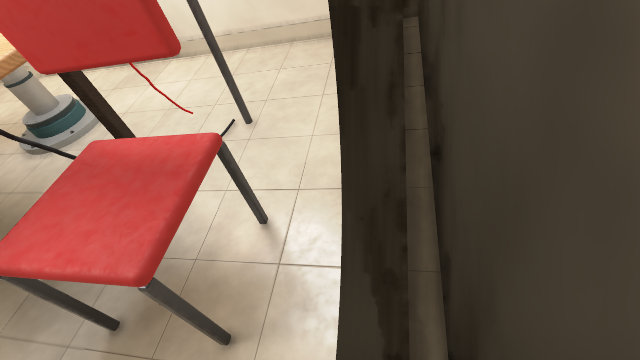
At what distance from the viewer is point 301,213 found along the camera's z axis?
4.245ft

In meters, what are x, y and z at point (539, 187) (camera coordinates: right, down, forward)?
(0.165, 0.006, 0.242)

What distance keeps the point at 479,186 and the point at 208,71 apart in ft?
7.636

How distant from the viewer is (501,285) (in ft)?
1.140

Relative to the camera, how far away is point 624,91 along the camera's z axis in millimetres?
146

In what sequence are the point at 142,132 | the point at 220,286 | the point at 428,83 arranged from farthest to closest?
the point at 142,132
the point at 428,83
the point at 220,286

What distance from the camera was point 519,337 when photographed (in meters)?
0.294

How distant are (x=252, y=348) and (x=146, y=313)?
44.2 cm

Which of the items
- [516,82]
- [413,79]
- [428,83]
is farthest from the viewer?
[413,79]

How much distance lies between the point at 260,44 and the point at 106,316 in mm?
2042

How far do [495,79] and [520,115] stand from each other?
9.4 cm

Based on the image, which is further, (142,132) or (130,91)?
(130,91)

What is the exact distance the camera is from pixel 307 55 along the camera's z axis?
2.196m

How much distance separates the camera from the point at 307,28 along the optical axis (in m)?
2.298

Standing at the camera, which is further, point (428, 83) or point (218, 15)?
point (218, 15)

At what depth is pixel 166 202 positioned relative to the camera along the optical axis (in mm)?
791

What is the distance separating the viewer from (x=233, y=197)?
1.437m

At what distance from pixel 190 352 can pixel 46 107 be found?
78.53 inches

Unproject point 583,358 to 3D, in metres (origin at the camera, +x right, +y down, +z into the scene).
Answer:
(0.152, 0.103, 0.185)

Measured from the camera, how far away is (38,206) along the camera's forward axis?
892mm

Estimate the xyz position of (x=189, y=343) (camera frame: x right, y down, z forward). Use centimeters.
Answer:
(-42.2, 52.8, 103.7)

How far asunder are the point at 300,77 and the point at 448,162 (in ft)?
4.769

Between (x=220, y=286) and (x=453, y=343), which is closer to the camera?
(x=453, y=343)
